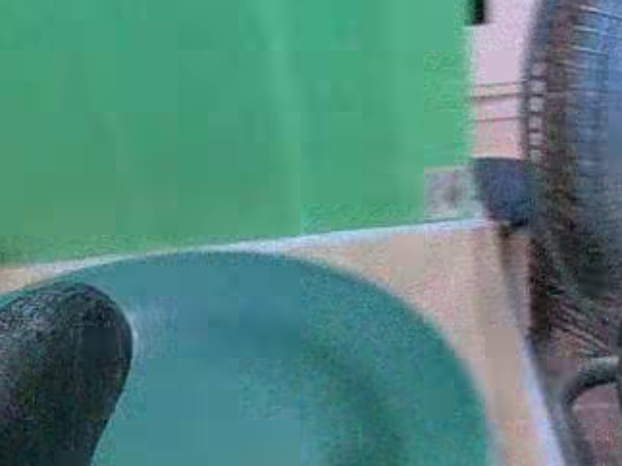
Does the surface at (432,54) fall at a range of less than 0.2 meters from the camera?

no

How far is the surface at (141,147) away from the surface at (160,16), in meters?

~0.060 meters

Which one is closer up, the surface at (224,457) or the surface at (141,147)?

the surface at (224,457)

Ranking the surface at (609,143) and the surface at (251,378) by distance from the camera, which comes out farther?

the surface at (609,143)

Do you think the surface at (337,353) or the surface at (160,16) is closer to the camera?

the surface at (337,353)

